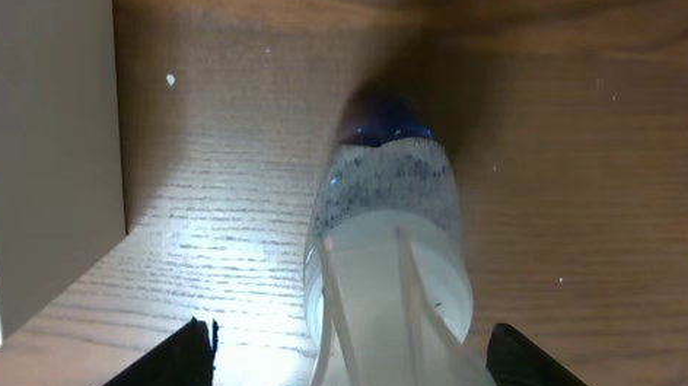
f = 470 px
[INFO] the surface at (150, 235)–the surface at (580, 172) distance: 8.6 inches
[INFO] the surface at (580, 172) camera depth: 9.0 inches
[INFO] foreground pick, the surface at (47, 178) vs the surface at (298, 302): the surface at (47, 178)
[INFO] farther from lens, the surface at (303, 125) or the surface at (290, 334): the surface at (290, 334)
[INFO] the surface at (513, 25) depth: 8.3 inches
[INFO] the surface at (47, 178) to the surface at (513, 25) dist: 7.9 inches
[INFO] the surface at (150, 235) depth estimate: 9.6 inches
